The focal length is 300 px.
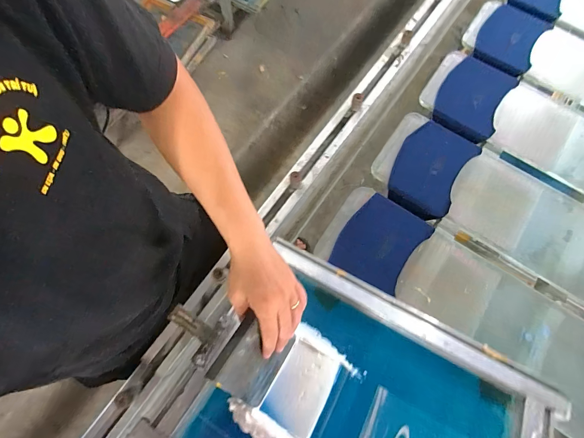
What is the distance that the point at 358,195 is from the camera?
62.8 cm

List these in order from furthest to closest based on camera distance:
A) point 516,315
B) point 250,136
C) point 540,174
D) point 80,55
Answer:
point 250,136 > point 540,174 > point 516,315 > point 80,55

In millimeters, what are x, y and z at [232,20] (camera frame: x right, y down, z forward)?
(-362, -1197, 1827)

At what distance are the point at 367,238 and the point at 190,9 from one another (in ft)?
4.991

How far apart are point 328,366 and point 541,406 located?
0.300 metres

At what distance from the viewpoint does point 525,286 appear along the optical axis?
1.907ft

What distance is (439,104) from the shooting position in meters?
0.712

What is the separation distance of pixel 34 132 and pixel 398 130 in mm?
651

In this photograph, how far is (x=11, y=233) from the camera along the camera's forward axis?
0.201 metres

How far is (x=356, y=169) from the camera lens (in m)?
1.503

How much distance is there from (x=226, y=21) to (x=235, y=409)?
2035 millimetres

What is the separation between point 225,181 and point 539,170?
69.3 centimetres

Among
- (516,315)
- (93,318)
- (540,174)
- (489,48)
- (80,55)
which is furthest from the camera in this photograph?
(489,48)

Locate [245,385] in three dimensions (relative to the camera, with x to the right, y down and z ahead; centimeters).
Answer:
(-6.1, 21.9, 39.7)

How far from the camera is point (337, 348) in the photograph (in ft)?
1.602

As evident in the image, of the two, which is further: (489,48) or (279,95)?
(279,95)

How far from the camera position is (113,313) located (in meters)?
0.331

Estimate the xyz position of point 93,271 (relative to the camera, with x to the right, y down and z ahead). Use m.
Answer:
(-0.188, 0.049, 0.286)

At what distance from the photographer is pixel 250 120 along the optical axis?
1.692m

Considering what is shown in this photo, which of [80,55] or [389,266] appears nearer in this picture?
[80,55]

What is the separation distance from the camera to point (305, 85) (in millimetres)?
1766

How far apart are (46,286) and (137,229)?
10.8 centimetres

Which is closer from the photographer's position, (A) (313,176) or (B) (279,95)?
(A) (313,176)
